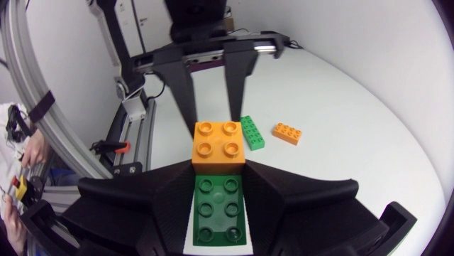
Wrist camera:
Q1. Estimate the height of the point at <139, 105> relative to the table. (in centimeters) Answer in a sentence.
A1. Its height is 6.7 cm.

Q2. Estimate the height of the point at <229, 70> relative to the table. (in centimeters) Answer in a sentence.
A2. It's 23.0 cm up.

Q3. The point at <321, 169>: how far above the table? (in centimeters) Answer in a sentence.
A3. Its height is 0.0 cm.

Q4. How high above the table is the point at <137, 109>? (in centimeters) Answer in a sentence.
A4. Its height is 5.8 cm.

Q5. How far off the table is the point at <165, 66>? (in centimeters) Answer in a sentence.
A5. Its height is 23.9 cm.

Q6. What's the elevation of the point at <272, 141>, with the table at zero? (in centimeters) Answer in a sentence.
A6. It's 0.0 cm up.

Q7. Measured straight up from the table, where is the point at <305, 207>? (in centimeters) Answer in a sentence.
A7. Its height is 23.8 cm.

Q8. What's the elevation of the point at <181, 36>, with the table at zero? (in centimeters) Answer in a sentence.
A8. It's 26.0 cm up.

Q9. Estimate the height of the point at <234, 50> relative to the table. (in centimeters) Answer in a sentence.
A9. It's 24.3 cm up.

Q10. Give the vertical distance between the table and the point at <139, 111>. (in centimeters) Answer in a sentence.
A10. It's 5.1 cm up.

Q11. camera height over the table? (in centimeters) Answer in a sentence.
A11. It's 28.5 cm up.

